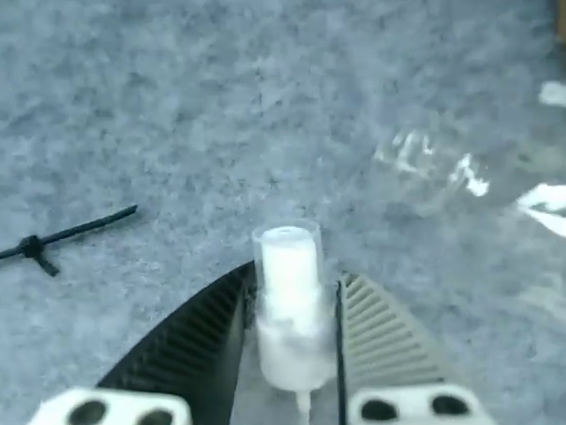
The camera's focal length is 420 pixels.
Input: How far does the camera sit from the spot at (310, 11)? No need to be exact.
Output: ~90 millimetres.
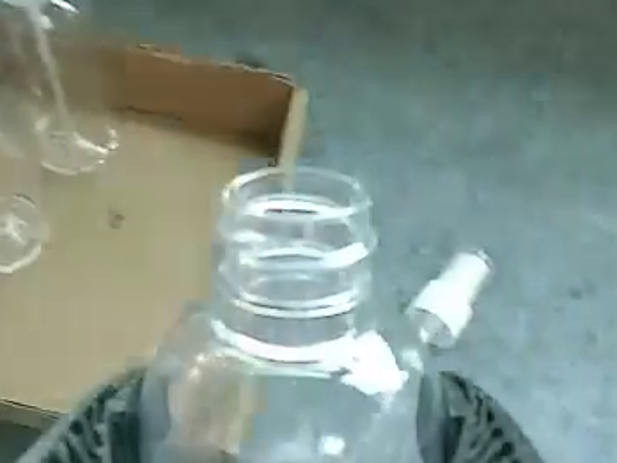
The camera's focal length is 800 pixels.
Input: How far does the camera sit from the spot at (32, 84)? No need to be exact.
Output: ~304 millimetres.
